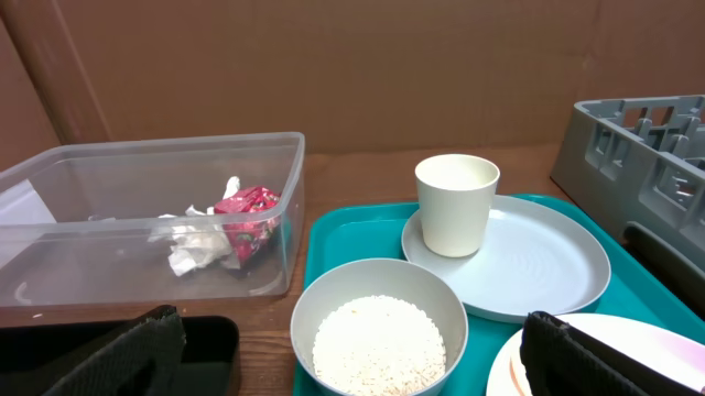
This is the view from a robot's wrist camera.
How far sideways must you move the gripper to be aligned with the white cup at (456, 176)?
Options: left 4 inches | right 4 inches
right 4 inches
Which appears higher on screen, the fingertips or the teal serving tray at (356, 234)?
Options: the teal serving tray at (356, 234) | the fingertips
the teal serving tray at (356, 234)
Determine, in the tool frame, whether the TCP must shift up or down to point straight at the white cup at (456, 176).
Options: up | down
down
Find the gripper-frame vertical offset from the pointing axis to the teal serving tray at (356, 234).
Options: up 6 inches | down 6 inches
down 6 inches
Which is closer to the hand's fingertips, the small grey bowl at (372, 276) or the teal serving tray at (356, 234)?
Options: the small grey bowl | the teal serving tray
the small grey bowl
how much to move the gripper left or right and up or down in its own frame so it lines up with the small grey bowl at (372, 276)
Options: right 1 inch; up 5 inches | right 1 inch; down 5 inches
right 1 inch; down 5 inches
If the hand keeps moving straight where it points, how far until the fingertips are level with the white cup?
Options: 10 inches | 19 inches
10 inches
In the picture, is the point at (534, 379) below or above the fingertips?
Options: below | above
below
